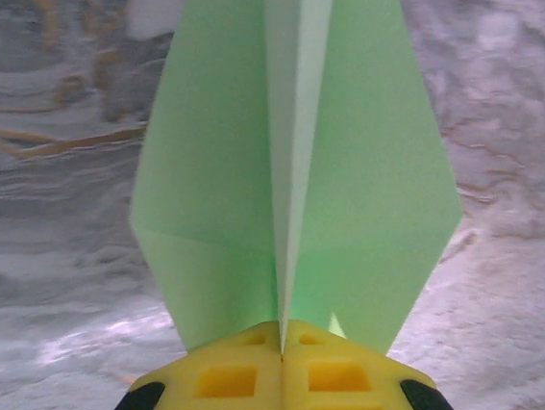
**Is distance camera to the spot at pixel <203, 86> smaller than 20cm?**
Yep.

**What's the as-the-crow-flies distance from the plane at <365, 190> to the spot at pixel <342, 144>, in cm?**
It comes to 1.3cm.

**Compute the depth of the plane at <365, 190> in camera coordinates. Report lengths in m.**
I'd say 0.097m.

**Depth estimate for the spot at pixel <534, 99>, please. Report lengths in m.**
The depth is 0.169m.

